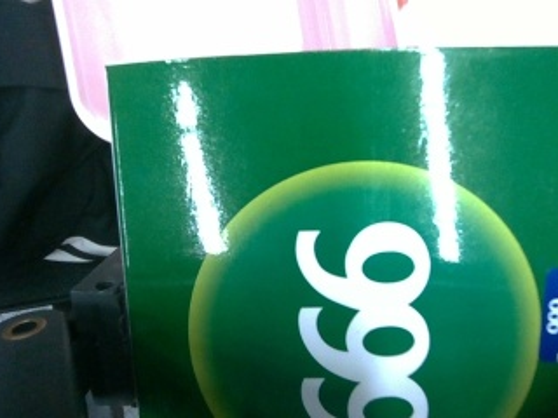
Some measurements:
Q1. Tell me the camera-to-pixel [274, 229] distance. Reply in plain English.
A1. 0.062 meters.

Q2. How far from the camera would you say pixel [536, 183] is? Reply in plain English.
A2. About 0.058 meters.

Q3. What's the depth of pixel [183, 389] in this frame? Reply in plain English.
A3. 0.069 meters from the camera.

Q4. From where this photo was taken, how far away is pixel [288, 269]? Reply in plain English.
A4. It's about 0.063 meters away.

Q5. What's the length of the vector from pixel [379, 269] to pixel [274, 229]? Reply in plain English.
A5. Approximately 0.018 meters.

